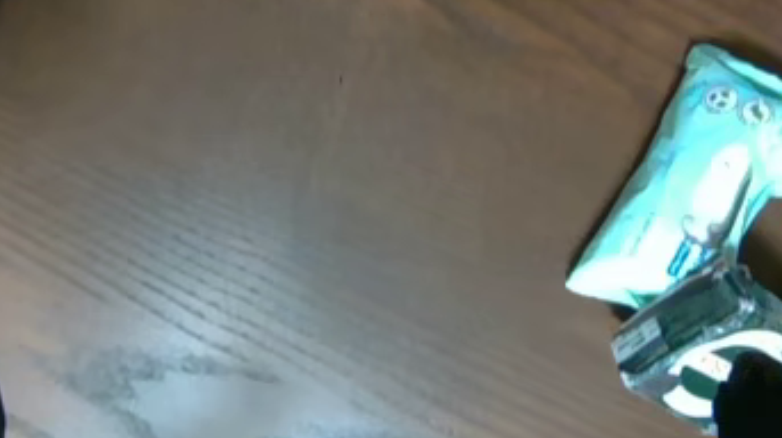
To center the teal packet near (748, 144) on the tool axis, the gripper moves 0.168 metres right and 0.068 metres down.
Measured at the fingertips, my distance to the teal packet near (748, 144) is 0.275 metres.
